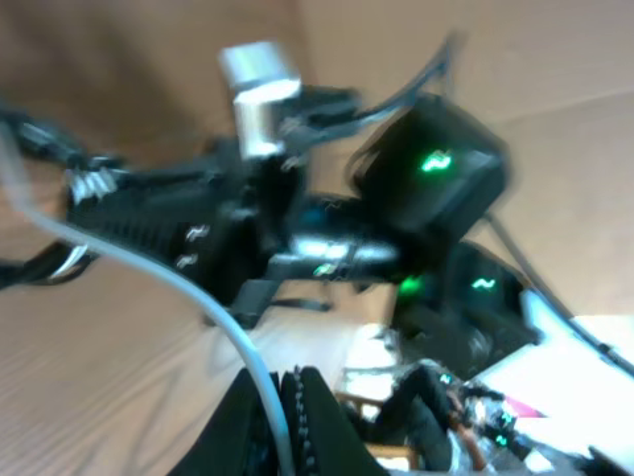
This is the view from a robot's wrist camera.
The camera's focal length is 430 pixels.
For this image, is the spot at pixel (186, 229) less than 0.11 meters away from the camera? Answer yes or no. no
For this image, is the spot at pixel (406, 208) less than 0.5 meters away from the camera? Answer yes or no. yes
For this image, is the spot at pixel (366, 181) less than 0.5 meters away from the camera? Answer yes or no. yes
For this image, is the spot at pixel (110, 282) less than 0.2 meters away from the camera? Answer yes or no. no
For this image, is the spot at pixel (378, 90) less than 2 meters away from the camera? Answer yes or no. yes
